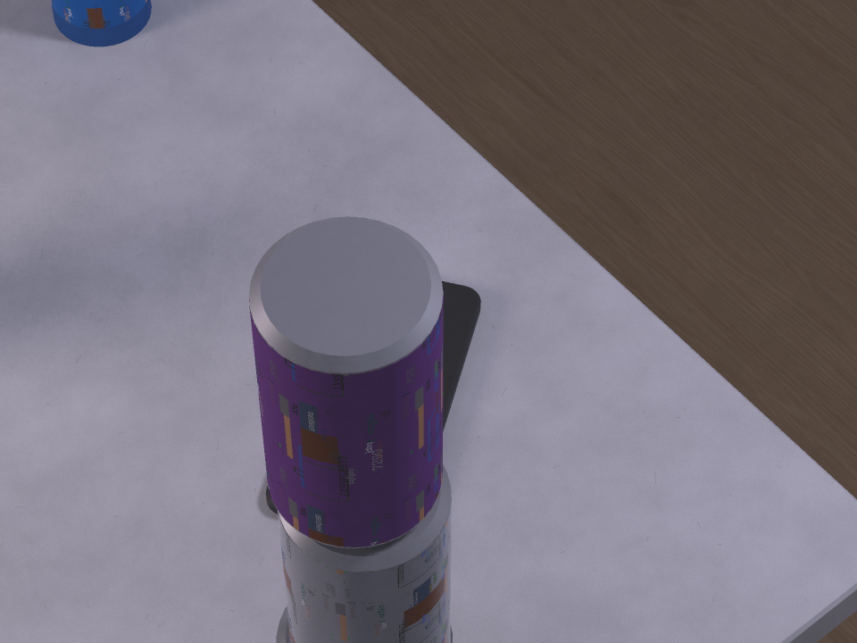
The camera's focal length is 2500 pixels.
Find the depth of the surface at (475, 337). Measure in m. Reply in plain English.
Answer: It's roughly 1.27 m from the lens.
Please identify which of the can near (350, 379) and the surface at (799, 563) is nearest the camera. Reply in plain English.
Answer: Looks like the can near (350, 379).
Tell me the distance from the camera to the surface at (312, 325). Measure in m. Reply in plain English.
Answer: Looks like 0.84 m.
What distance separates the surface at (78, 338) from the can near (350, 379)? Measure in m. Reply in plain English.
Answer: 0.46 m
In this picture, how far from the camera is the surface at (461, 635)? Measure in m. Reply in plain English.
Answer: Roughly 1.17 m from the viewpoint.
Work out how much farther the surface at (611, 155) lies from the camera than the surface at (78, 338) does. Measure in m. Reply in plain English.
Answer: 1.23 m, approximately.
